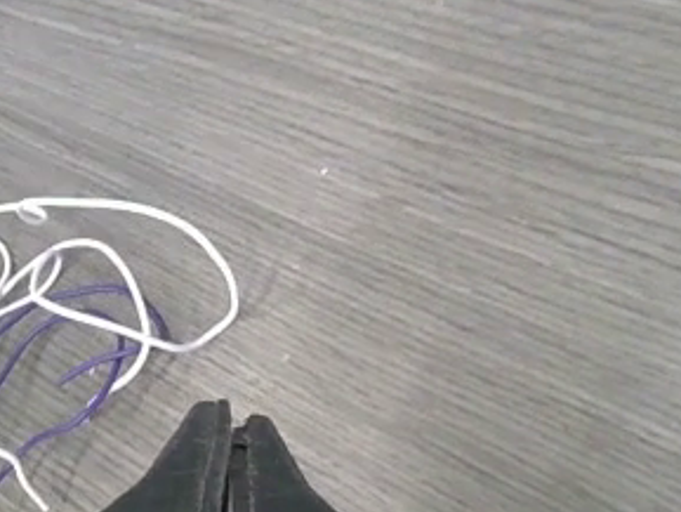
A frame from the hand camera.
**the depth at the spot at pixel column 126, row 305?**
0.255 m.

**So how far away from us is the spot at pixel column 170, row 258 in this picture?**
0.252 m.

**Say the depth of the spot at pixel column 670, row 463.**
0.193 m.

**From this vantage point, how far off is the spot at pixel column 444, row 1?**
0.239 m.

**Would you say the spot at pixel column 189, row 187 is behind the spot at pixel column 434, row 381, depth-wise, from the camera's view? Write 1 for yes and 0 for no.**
1

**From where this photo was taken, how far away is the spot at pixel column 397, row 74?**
0.239 m.

